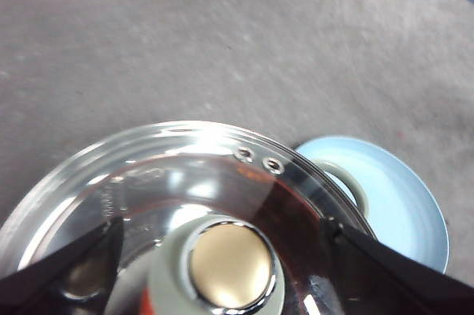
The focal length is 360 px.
Turned upside down by a half turn, would the image show the blue plate at pixel (403, 214) in its left half?
yes
When adding a border on one side to centre the lid at pixel (165, 176), which side is left without a border, right or left?
right
